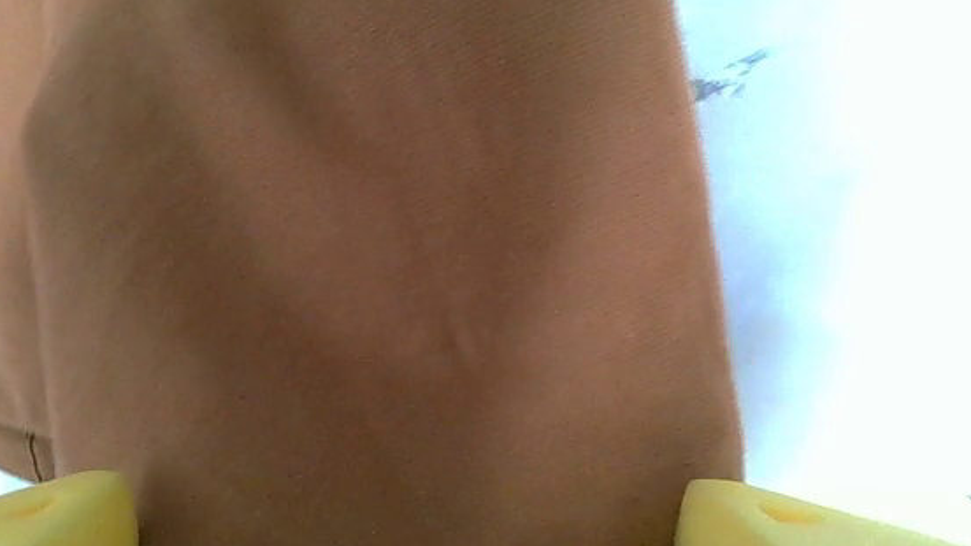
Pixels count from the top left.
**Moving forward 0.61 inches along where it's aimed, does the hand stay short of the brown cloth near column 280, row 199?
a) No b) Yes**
b) Yes

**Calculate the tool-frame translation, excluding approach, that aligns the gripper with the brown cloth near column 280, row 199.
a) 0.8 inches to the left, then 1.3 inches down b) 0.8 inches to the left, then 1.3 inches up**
b) 0.8 inches to the left, then 1.3 inches up

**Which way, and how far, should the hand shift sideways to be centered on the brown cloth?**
0.8 inches to the left.

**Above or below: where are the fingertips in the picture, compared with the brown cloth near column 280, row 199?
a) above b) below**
b) below

